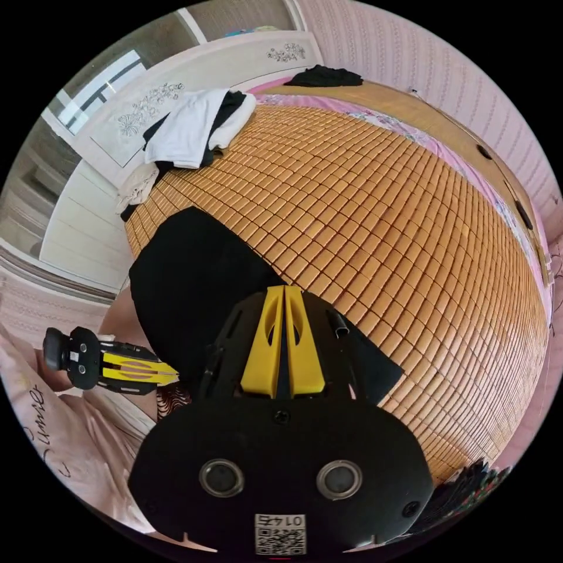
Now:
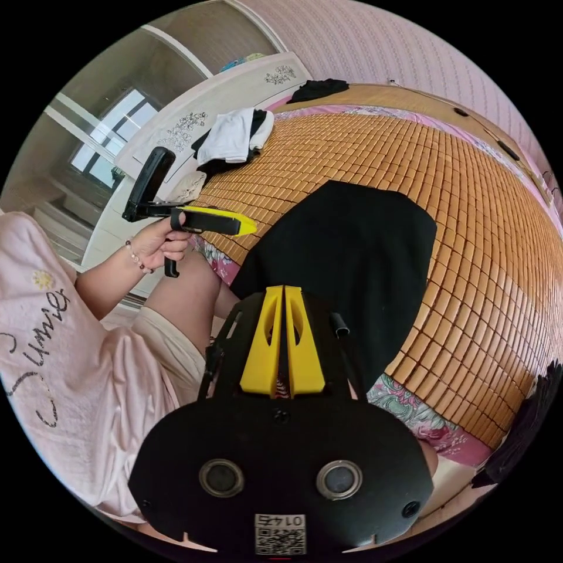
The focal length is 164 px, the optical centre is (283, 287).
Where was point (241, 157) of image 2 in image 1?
[193, 162]
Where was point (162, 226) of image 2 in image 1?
moved
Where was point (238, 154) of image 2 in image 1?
[189, 158]
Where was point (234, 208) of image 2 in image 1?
hidden
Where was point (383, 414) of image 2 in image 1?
on the gripper
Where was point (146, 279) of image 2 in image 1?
[102, 271]
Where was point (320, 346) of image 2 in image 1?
on the gripper
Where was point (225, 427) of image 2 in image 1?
on the gripper
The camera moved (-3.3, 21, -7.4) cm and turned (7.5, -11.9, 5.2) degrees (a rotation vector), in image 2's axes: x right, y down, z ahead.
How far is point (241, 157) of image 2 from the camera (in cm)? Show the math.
Match in image 1: (193, 162)
Lens distortion: too large to triangulate
Depth by eye ~ 47.3 cm
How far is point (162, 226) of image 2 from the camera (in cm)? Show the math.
Match in image 1: it moved, so can't triangulate
Depth by eye ~ 17.9 cm
